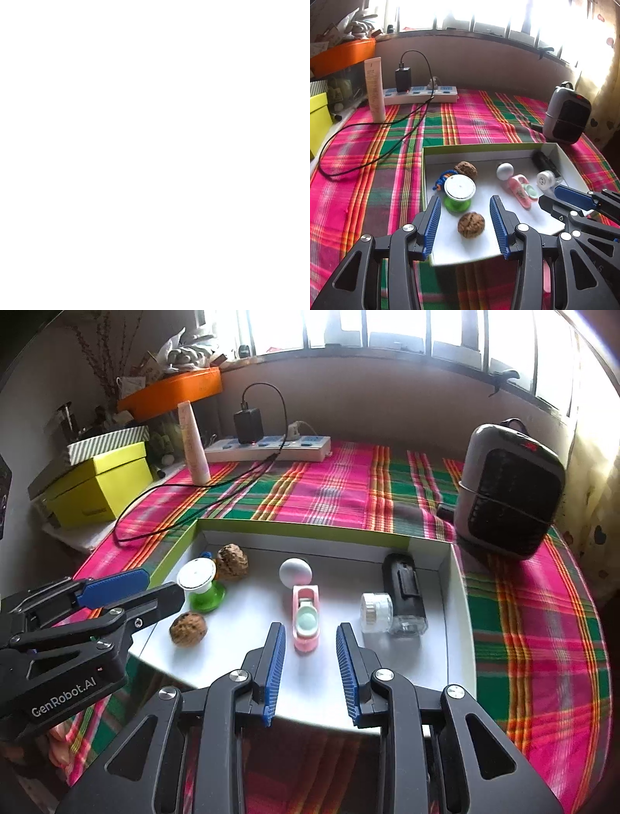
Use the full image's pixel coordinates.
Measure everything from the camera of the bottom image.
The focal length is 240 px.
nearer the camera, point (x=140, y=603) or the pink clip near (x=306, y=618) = Point (x=140, y=603).
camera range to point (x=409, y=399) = 38 cm.
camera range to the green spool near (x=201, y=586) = 16 cm.
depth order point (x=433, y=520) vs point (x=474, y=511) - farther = Point (x=433, y=520).
